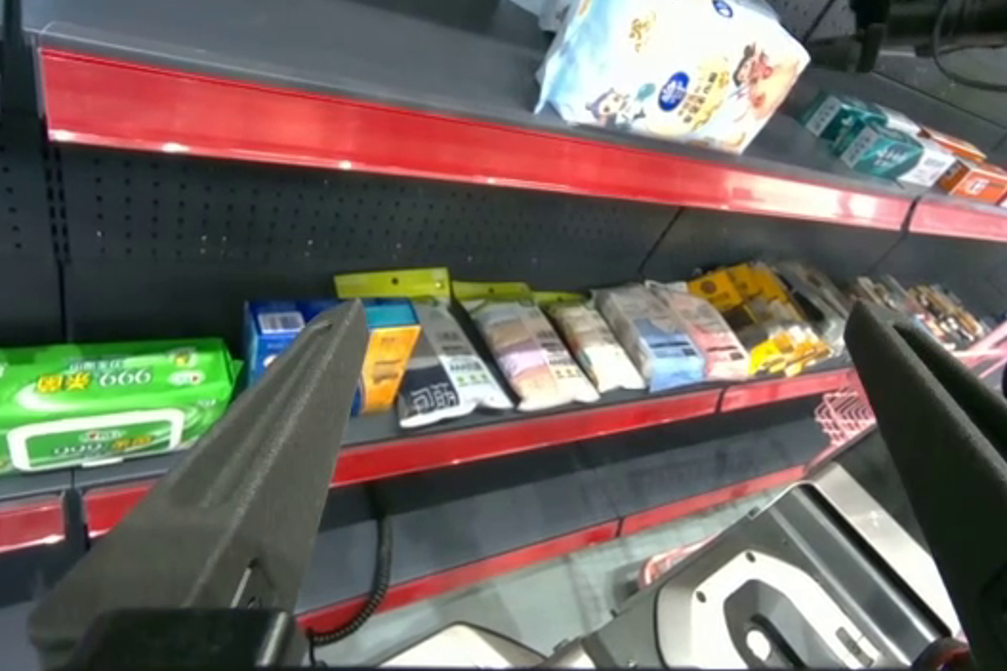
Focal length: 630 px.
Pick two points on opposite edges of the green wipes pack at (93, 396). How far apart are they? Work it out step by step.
Actual span: about 10.9 cm
Edge pixels: (91, 345), (97, 461)
Span in the image = sqrt((97 - 91)^2 + (461 - 345)^2) = 116 px
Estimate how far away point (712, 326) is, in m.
1.090
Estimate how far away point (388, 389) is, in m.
0.707
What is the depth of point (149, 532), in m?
0.077
